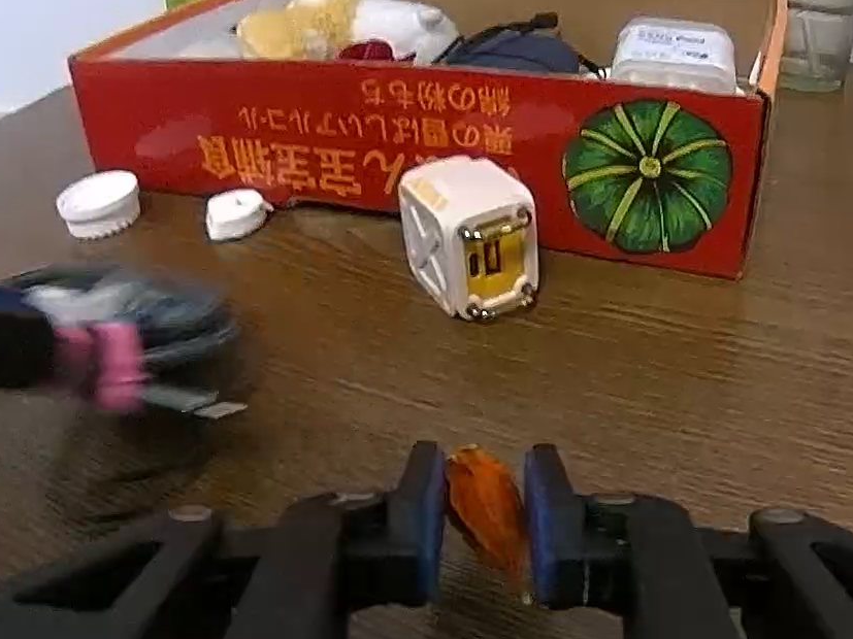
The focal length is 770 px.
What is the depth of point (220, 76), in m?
0.294
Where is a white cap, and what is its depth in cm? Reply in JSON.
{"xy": [99, 204], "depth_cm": 31.2}
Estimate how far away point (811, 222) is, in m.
0.298
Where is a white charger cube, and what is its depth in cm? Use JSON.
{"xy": [468, 248], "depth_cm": 23.8}
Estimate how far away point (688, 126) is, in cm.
23.7
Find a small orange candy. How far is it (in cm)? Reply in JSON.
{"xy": [489, 516], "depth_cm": 13.2}
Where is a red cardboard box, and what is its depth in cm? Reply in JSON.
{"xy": [319, 156], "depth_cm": 29.9}
